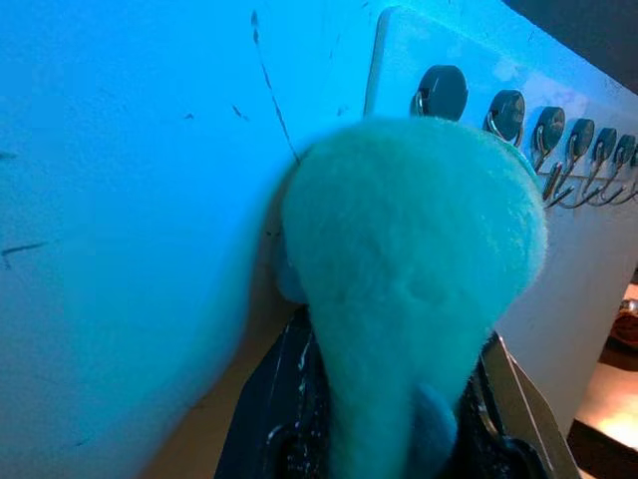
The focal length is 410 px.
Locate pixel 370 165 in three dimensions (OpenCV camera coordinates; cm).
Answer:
(0.9, -1.3, 7.2)

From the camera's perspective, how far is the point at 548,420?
65mm

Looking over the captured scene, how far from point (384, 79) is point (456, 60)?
3.0 centimetres

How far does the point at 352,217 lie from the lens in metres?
0.069

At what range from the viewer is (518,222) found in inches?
2.78

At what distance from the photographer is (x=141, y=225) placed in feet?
0.257

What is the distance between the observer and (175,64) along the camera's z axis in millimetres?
72

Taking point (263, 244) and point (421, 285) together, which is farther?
point (263, 244)

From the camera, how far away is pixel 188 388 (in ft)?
0.326

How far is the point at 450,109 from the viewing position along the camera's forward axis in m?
0.123

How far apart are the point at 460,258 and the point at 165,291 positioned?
0.060m

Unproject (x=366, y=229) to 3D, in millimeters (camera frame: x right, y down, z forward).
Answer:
(7, -2, 67)

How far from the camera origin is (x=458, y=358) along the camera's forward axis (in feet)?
0.213

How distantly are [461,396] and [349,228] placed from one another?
0.033 m

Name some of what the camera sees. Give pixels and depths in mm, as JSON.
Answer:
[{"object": "pompom", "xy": [413, 259], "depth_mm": 64}]

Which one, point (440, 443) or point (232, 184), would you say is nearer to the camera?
point (440, 443)
